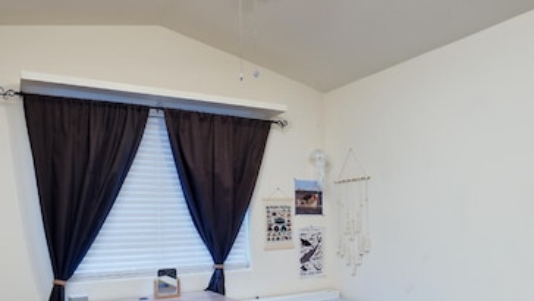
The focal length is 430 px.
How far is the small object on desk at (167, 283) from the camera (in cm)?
308.0
